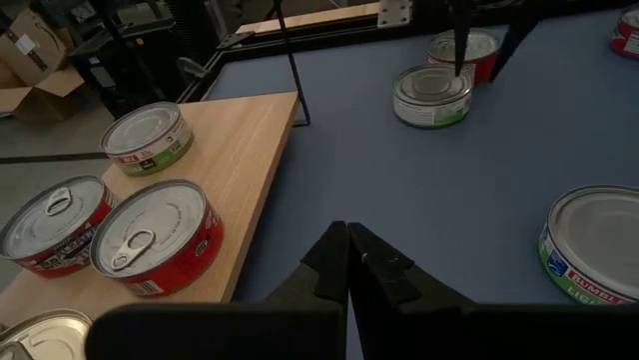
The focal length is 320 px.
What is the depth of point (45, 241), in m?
0.245
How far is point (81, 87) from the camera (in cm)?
275.3
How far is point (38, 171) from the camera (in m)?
2.205
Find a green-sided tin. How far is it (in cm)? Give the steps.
Location: (147, 140)
Endpoints: (111, 158), (184, 121)
Span in the image = sqrt((184 - 111)**2 + (158 - 121)**2) = 82 px
True span ~ 7.7 cm
Distance = focal length * true span / span in the image = 320 * 7.7 / 82 = 30.0 cm
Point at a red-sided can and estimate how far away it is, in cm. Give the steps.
Location: (50, 229)
Endpoints: (33, 271), (80, 176)
Span in the image = sqrt((80 - 33)**2 + (271 - 176)**2) = 106 px
True span ~ 8.9 cm
Distance = focal length * true span / span in the image = 320 * 8.9 / 106 = 26.9 cm
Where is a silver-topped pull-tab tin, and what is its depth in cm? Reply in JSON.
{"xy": [127, 254], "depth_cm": 21.8}
